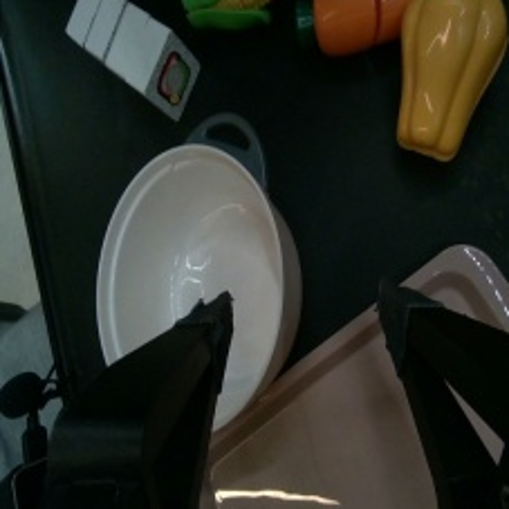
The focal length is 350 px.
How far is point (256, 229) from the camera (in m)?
0.220
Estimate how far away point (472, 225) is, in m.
0.189
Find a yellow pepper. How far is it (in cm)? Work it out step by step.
Pixel: (456, 39)
Edges: (405, 69), (494, 73)
Apparent size = √((494 - 405)² + (73 - 69)²) = 89 px
True size ≈ 4.2 cm
Depth = focal length · true size / apparent size = 350 · 4.2 / 89 = 16.5 cm
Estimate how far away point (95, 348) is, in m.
0.265
